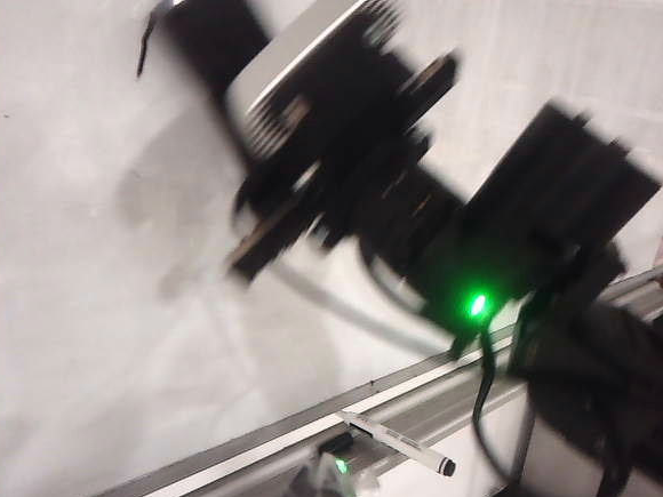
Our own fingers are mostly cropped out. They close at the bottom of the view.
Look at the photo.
the silver metal ledge at pixel 217,473 lateral side vs the fingertips ... Left.
forward TCP travel left to the white black-capped marker at pixel 399,439 ... 28.1 cm.
left or right from the gripper to the white black-capped marker at pixel 399,439 ... Right.
the silver metal ledge at pixel 217,473 ahead of fingertips along the gripper's pointing direction ... 23.2 cm.
